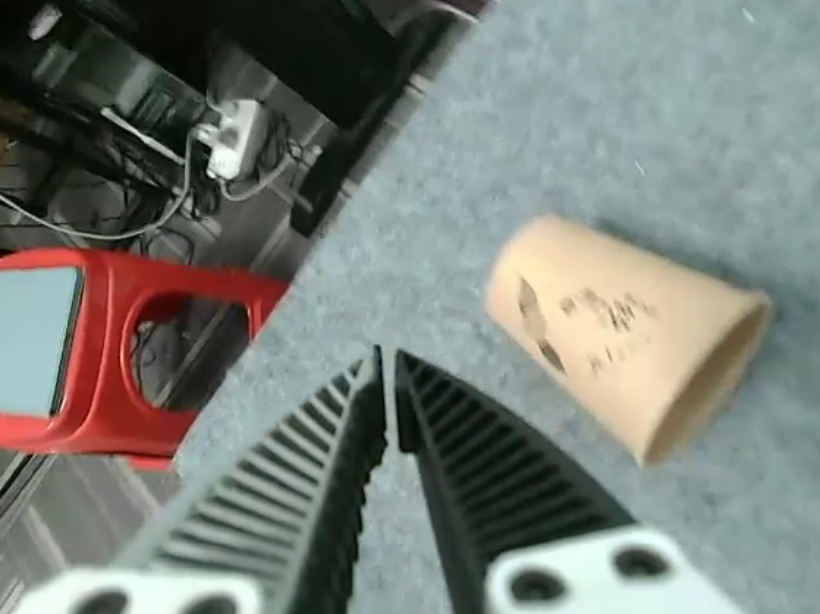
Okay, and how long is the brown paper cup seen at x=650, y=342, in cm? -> My estimate is 10.3 cm.
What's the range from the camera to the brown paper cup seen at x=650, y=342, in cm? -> Somewhere near 22.1 cm.
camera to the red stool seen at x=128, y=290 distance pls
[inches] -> I'd estimate 39.9 in.
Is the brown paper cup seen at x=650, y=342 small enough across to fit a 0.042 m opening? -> no
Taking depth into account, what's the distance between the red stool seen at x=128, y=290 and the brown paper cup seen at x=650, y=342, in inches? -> I get 37.9 in.
